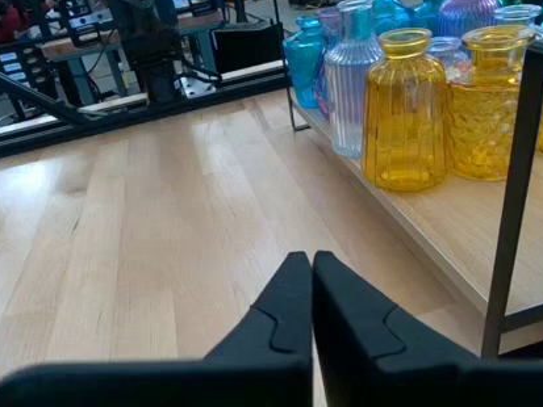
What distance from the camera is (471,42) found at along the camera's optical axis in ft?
0.95

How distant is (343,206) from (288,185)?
0.07 metres

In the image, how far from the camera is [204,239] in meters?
0.39

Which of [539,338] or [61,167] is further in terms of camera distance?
[61,167]

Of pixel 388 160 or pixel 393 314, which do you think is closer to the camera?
pixel 393 314

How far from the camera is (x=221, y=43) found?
2.57 m

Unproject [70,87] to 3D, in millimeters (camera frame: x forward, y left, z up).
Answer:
(2067, 990, 572)

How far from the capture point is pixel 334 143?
1.318ft

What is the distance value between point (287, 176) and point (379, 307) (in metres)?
0.40

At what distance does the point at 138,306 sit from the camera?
0.33 meters

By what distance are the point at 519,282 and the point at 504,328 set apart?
29 millimetres

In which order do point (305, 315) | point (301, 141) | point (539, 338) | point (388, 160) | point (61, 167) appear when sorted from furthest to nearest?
1. point (61, 167)
2. point (301, 141)
3. point (388, 160)
4. point (539, 338)
5. point (305, 315)

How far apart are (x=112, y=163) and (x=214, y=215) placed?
239mm

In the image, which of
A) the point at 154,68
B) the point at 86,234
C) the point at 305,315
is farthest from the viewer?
the point at 154,68

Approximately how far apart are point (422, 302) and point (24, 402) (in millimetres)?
287

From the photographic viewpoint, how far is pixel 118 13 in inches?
19.64

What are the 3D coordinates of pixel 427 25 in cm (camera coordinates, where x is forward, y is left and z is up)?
(44.0, -16.2, 18.4)

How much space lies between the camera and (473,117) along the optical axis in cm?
30.4

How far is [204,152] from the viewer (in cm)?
56.1

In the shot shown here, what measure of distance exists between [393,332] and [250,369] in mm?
36

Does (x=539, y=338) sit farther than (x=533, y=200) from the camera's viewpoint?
No

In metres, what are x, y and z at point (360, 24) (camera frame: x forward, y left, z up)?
(0.349, -0.073, 0.147)

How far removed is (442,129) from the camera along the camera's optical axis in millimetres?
314
